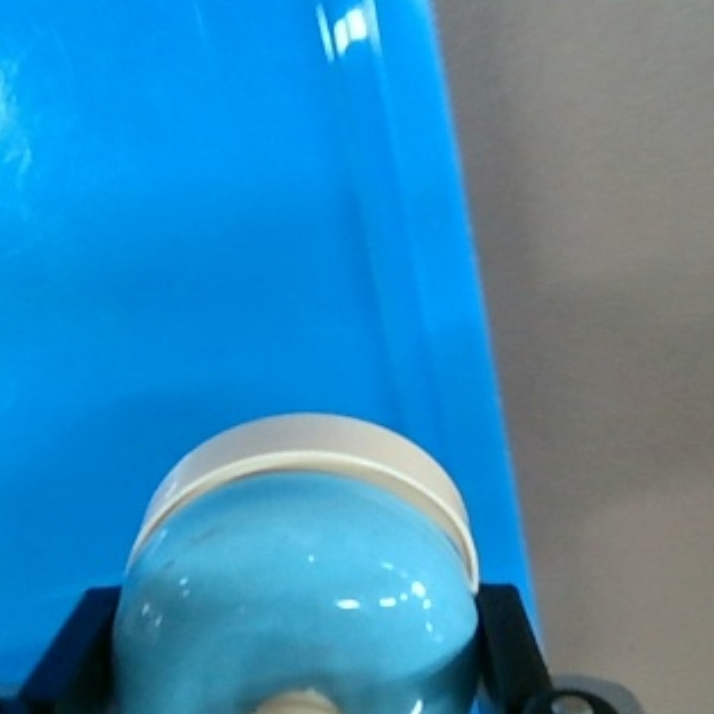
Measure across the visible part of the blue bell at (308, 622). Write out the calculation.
Physical size ≈ 5.4 cm
Edge pixels: (115, 622), (477, 622)
Apparent size = 477 - 115 = 362 px
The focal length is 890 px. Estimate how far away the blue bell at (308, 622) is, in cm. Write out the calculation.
Distance from the camera = focal length · physical size / apparent size = 890 · 5.4 / 362 = 13.3 cm
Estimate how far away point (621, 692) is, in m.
0.26
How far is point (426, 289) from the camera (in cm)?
20.6
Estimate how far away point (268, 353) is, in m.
0.24
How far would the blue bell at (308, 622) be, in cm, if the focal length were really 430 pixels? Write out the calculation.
Distance from the camera = focal length · physical size / apparent size = 430 · 5.4 / 362 = 6.4 cm
